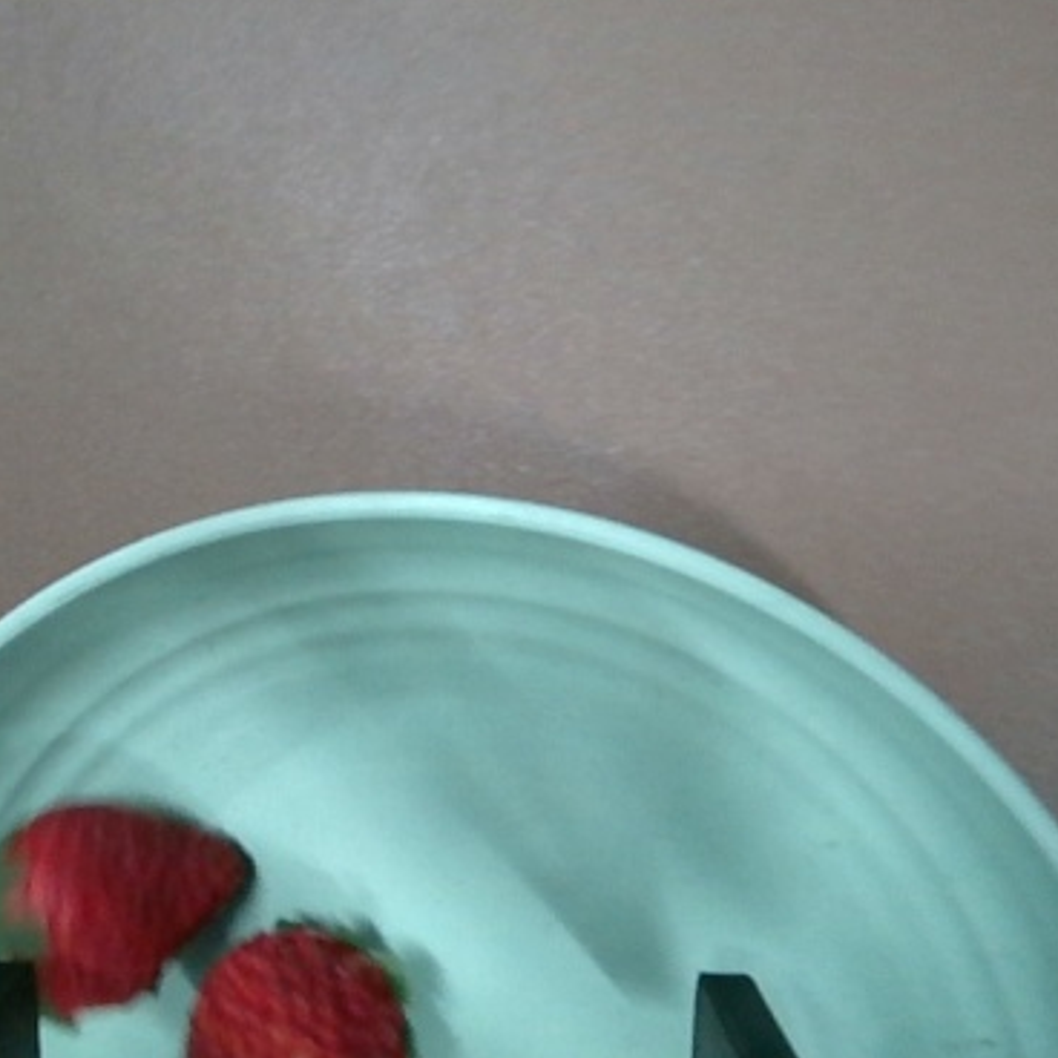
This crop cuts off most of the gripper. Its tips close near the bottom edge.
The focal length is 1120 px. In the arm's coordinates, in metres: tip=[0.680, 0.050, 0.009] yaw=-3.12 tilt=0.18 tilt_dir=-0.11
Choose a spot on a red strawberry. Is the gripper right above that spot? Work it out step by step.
Red strawberry: pixel (297, 1047)
Going straight down, the gripper lands at: (367, 1034)
Error right in the picture ~ -0.006 m
Error up in the picture ~ 0.004 m
Picture right, in the arm's axes = (cos(yaw), sin(yaw)) = (cos(-3.12), sin(-3.12)) = (-1.000, -0.022)
Picture up, in the arm's axes = (-sin(yaw), cos(yaw)) = (0.022, -1.000)
Move = error right * picture right + error up * picture up = -0.006 * (-1.000, -0.022) + 0.004 * (0.022, -1.000) = (0.006, -0.004) m
Goal = tip + move = (0.680, 0.050) + (0.006, -0.004) = (0.686, 0.046) m
Distance to move = sqrt(0.006**2 + (-0.004)**2) = 0.007 m
Lined up (within 0.02 m)? 0.007 < 0.02, so yes
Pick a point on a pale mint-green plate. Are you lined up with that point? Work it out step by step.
Pale mint-green plate: pixel (527, 737)
Going straight down, the gripper lands at: (367, 1034)
Error right in the picture ~ 0.024 m
Error up in the picture ~ 0.043 m
Picture right, in the arm's axes = (cos(yaw), sin(yaw)) = (cos(-3.12), sin(-3.12)) = (-1.000, -0.022)
Picture up, in the arm's axes = (-sin(yaw), cos(yaw)) = (0.022, -1.000)
Move = error right * picture right + error up * picture up = 0.024 * (-1.000, -0.022) + 0.043 * (0.022, -1.000) = (-0.023, -0.044) m
Goal = tip + move = (0.680, 0.050) + (-0.023, -0.044) = (0.657, 0.006) m
Distance to move = sqrt((-0.023)**2 + (-0.044)**2) = 0.050 m
Lined up (within 0.02 m)? 0.050 >= 0.02, so no
